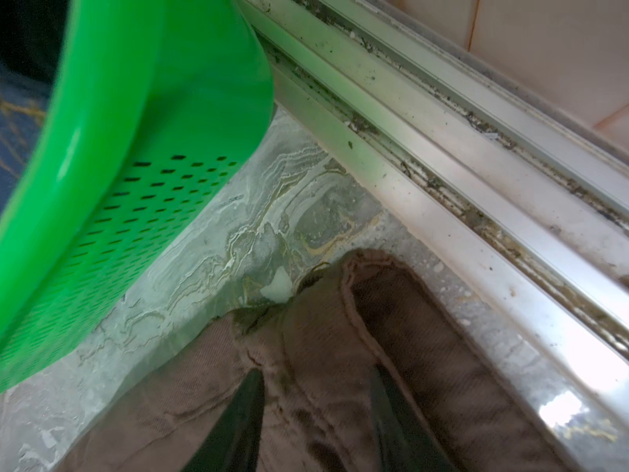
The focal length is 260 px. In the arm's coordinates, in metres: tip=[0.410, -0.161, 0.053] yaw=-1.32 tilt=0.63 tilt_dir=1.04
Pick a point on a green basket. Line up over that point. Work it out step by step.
Green basket: pixel (181, 117)
Going straight down, the gripper lands at: (349, 337)
Offset right in the image ≈ -0.035 m
Offset up in the image ≈ 0.085 m
Image right, in the arm's axes = (cos(yaw), sin(yaw)) = (cos(-1.32), sin(-1.32)) = (0.248, -0.969)
Image up, in the arm's axes = (-sin(yaw), cos(yaw)) = (0.969, 0.248)
Move = offset right × image right + offset up × image up = -0.035 × (0.248, -0.969) + 0.085 × (0.969, 0.248) = (0.074, 0.055) m
Goal = tip + move = (0.410, -0.161) + (0.074, 0.055) = (0.484, -0.106) m
Distance to move = √(0.074² + 0.055²) = 0.092 m
Lined up already (within 0.02 m)? 0.092 ≥ 0.02, so no
